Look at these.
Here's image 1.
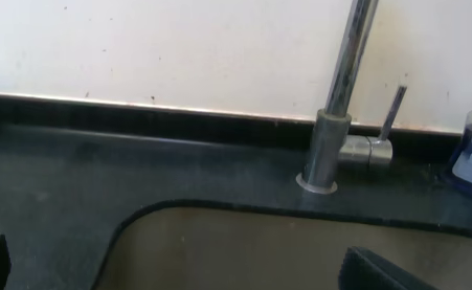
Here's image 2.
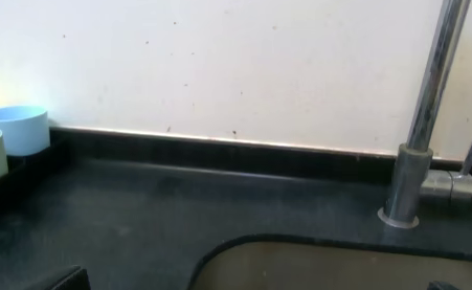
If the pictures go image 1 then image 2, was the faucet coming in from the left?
Yes
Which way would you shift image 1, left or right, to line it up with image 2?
Right
